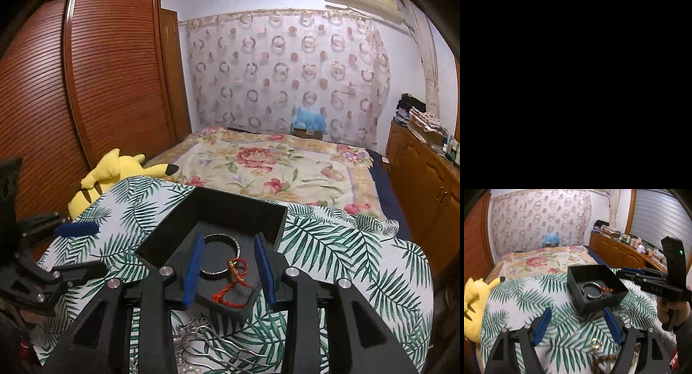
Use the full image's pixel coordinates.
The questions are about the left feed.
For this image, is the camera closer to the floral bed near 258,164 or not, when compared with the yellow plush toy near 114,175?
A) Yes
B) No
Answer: B
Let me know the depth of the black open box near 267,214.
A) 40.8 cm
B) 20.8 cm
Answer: B
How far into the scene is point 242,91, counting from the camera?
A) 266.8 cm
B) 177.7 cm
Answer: B
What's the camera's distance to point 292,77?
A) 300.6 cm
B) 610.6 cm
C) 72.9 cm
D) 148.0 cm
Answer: D
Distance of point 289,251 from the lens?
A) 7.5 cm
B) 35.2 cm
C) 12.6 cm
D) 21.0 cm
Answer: D
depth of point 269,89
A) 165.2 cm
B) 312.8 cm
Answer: A
